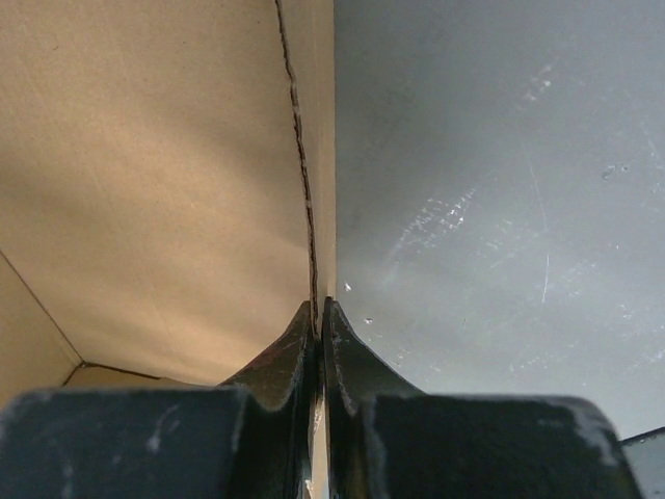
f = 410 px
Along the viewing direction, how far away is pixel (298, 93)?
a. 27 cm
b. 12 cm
b.

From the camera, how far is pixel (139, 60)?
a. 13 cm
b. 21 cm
a.

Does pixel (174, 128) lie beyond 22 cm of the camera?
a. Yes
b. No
b.

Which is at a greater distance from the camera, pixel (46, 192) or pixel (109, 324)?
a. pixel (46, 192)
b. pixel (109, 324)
b.

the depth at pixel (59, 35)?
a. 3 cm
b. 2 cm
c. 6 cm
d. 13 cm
d.

